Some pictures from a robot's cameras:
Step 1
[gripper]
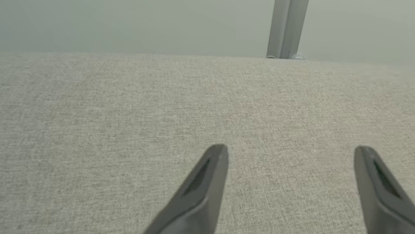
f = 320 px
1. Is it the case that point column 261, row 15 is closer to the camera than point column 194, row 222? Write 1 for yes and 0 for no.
0
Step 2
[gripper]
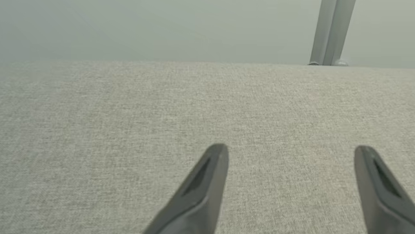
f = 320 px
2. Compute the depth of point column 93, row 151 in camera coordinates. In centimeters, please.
approx. 21.6 centimetres
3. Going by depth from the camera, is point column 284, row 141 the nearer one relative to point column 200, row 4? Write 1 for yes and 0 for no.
1
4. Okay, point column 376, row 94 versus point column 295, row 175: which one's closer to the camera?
point column 295, row 175
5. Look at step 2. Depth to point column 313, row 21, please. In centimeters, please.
approx. 60.4 centimetres
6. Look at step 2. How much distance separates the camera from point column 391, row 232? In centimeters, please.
approx. 6.6 centimetres
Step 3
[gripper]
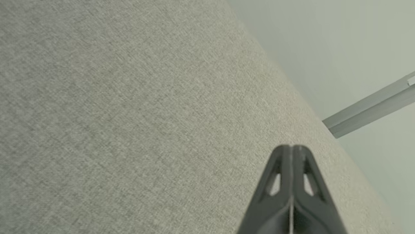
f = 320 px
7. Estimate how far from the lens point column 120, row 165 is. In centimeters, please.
approx. 18.6 centimetres
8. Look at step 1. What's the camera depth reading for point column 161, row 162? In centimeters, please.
approx. 20.1 centimetres
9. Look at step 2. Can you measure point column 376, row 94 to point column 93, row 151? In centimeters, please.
approx. 24.6 centimetres
